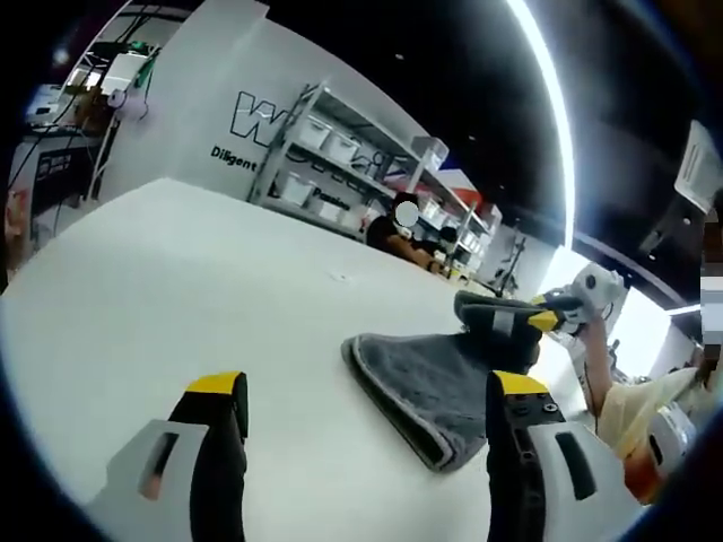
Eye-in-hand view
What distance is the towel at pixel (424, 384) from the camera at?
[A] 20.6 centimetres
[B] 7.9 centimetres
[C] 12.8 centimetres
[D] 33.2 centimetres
[A]

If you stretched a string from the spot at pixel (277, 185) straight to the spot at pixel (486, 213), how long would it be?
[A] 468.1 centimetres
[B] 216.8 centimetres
[A]

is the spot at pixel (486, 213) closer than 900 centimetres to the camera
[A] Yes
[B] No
[A]

